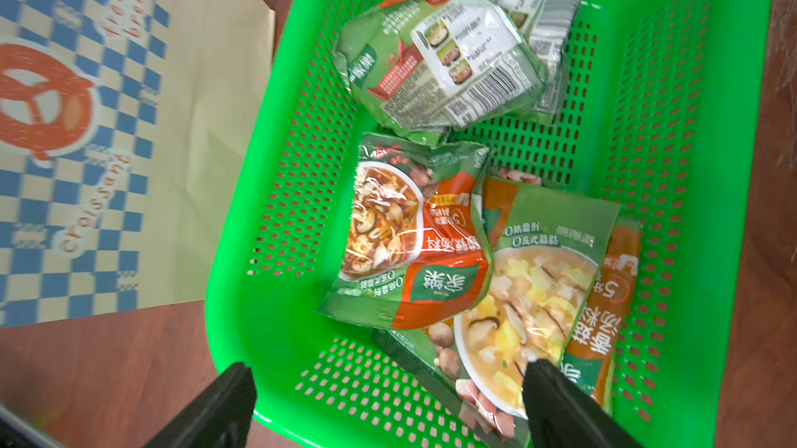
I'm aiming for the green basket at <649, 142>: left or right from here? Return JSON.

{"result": "right"}

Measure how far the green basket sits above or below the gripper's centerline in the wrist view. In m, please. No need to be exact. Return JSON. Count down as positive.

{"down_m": -0.03}

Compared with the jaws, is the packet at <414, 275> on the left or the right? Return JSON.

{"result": "right"}

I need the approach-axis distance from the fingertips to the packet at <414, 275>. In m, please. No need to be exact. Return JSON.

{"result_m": 0.12}

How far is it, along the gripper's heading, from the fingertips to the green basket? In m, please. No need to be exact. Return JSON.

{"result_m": 0.13}

